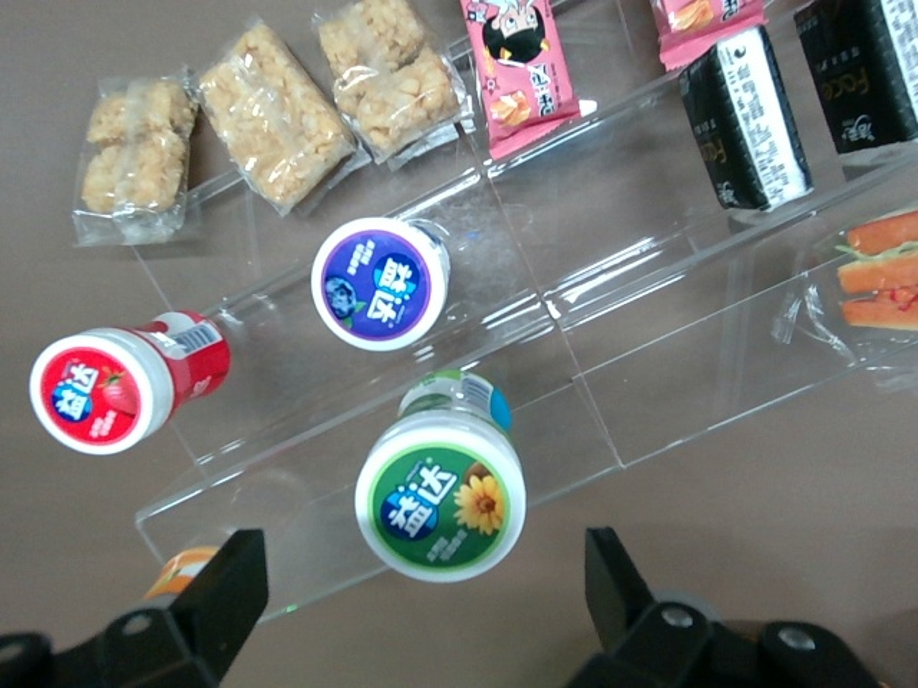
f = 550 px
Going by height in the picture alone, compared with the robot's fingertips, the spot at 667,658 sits lower.
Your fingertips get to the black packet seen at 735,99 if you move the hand 4.8 inches right, 5.7 inches up and 3.6 inches forward.
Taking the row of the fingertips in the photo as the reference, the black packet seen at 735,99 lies above it.
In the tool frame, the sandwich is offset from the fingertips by 6.8 inches right, 2.9 inches up and 2.8 inches forward.
